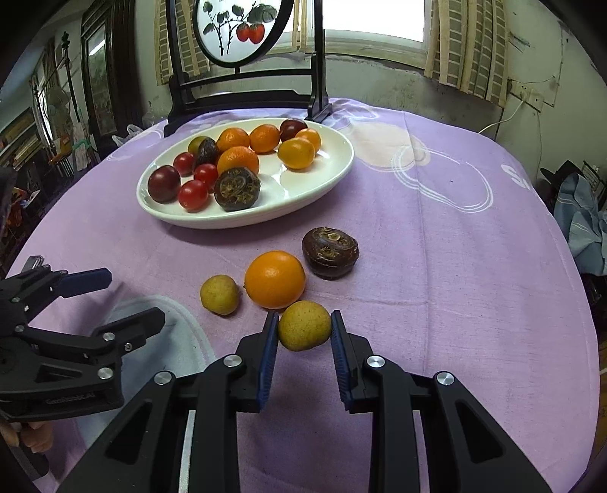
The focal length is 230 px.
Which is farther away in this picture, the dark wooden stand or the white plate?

From the camera's viewpoint, the farther of the dark wooden stand and the white plate is the dark wooden stand.

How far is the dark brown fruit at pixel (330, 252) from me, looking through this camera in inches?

The dark brown fruit at pixel (330, 252) appears at a camera distance of 6.3 inches.

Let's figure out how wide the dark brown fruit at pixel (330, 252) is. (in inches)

The breadth of the dark brown fruit at pixel (330, 252) is about 1.7 inches.

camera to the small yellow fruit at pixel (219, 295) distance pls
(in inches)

Along the camera's viewing axis, the small yellow fruit at pixel (219, 295) is 5.5 inches out.

